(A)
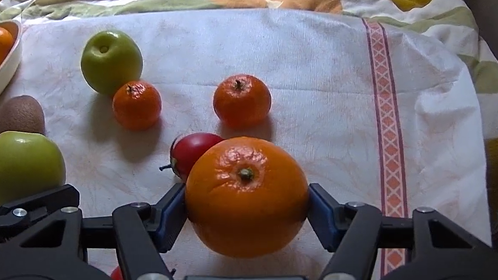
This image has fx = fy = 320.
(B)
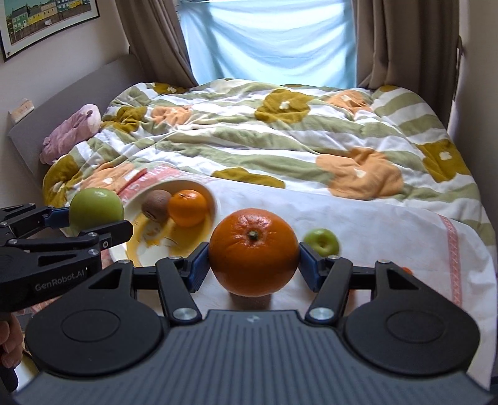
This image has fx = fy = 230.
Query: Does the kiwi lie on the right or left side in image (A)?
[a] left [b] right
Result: a
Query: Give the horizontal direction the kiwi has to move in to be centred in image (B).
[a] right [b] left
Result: a
